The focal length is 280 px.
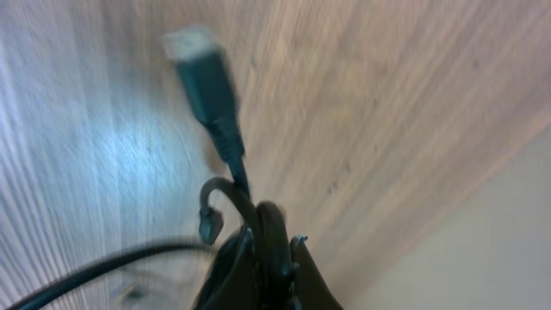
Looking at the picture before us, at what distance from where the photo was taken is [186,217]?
255 millimetres

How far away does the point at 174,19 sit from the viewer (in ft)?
0.466

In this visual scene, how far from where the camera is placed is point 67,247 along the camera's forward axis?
23.6cm

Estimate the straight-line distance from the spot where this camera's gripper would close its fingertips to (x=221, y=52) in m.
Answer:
0.118

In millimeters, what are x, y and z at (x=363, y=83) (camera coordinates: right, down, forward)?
(66, -54, 210)

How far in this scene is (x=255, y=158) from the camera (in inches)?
9.05

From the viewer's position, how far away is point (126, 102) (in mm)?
165

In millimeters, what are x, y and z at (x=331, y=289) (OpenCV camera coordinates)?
(107, 262, 543)

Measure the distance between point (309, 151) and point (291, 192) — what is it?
2.14 inches

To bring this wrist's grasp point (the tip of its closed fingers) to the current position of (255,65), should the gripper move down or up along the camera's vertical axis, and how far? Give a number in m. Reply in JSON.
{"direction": "up", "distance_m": 0.090}

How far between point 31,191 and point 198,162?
0.112 m

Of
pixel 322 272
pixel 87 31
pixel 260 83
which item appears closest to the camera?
pixel 87 31

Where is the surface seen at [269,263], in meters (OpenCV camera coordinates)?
(-0.002, 0.029, 0.077)

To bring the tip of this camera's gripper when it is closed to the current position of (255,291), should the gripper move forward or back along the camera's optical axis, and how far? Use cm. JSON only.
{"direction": "back", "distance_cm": 2.2}

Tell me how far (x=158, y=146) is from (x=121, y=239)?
11.5cm

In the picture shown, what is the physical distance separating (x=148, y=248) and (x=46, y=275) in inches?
3.56

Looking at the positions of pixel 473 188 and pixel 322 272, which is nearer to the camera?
pixel 473 188

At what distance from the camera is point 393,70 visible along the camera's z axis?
8.25 inches

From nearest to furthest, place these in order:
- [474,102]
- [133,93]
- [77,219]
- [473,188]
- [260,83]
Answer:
1. [133,93]
2. [260,83]
3. [77,219]
4. [474,102]
5. [473,188]

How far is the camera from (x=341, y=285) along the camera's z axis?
1.786ft

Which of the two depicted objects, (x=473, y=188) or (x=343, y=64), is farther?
(x=473, y=188)

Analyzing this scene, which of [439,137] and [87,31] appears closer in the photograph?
[87,31]

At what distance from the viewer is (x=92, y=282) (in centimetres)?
28.3

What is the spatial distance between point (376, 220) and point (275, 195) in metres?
0.188

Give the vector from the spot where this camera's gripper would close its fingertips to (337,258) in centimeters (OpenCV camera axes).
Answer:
(9.8, 12.9, 34.6)

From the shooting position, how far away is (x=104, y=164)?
19.0 cm

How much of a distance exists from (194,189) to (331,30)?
0.160m
